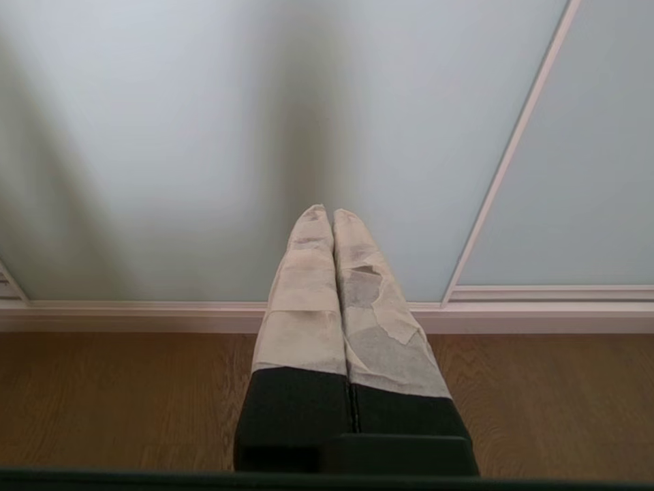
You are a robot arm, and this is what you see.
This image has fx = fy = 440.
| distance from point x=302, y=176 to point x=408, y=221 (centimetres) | 19.4 |
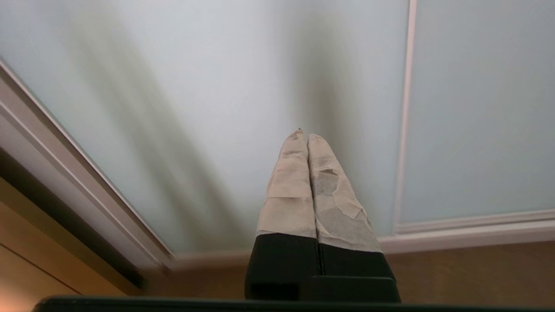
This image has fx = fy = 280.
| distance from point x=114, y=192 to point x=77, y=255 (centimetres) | 21.4 |
